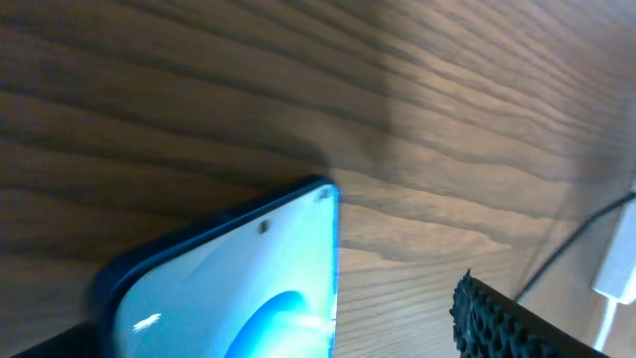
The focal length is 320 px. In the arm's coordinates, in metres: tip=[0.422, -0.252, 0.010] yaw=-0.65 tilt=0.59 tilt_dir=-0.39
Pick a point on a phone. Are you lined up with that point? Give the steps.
Phone: at (222, 291)
Going straight down, the gripper lands at: (304, 280)
Error right in the picture ≈ -0.027 m
Error up in the picture ≈ 0.009 m, after correcting for the viewing angle (in raw pixels, the point is below the landing spot)
Picture right, in the arm's axes = (cos(yaw), sin(yaw)) = (cos(-0.65), sin(-0.65)) = (0.796, -0.605)
Picture up, in the arm's axes = (-sin(yaw), cos(yaw)) = (0.605, 0.796)
Move = error right × picture right + error up × picture up = -0.027 × (0.796, -0.605) + 0.009 × (0.605, 0.796) = (-0.016, 0.023) m
New position = tip + move = (0.422, -0.252) + (-0.016, 0.023) = (0.406, -0.229) m
Length of the move = √((-0.016)² + 0.023²) = 0.028 m
Lined up (within 0.02 m)? 0.028 ≥ 0.02, so no
